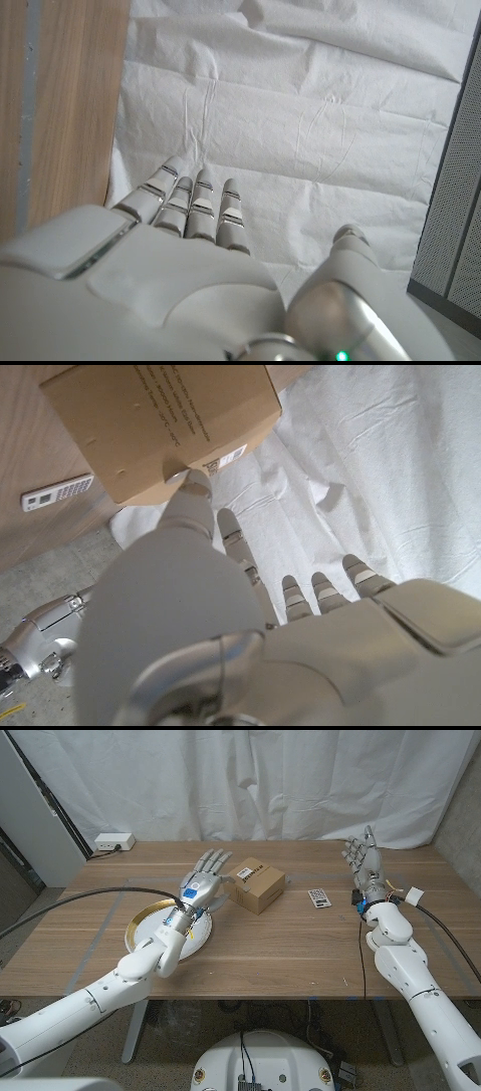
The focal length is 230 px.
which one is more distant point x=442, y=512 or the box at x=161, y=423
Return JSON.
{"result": "point x=442, y=512"}

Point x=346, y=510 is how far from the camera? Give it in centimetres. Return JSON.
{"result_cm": 53.2}

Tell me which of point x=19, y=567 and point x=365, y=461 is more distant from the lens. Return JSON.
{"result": "point x=19, y=567"}

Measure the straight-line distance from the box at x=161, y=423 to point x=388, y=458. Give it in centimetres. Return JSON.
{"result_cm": 47.0}

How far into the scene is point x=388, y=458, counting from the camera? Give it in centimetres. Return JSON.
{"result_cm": 45.9}

